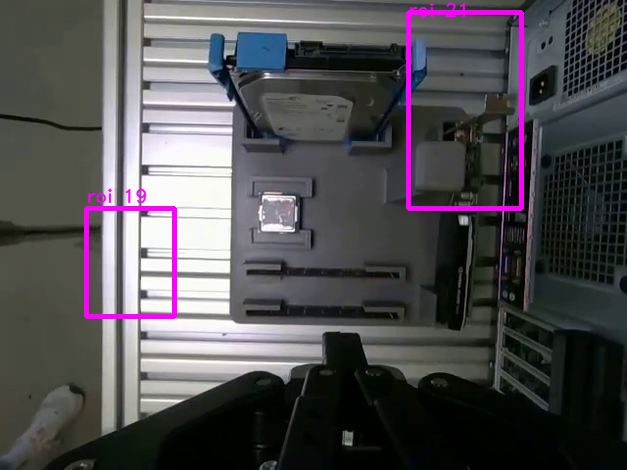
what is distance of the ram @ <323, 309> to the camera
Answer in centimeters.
roughly 36.4 cm
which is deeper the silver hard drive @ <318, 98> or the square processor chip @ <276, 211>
the square processor chip
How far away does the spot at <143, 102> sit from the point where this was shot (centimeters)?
roughly 36.2 cm
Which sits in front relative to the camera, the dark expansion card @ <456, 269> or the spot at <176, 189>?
the dark expansion card @ <456, 269>
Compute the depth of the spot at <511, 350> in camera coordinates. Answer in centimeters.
roughly 33.9 cm
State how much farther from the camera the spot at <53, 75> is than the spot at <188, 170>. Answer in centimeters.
roughly 76.6 cm
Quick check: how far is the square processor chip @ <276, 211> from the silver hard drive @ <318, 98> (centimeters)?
roughly 12.7 cm
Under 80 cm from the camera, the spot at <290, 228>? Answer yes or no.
yes
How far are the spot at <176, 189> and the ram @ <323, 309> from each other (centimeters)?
roughly 17.9 cm
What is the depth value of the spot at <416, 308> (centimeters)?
roughly 36.5 cm
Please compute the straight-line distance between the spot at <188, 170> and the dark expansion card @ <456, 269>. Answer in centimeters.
roughly 25.3 cm
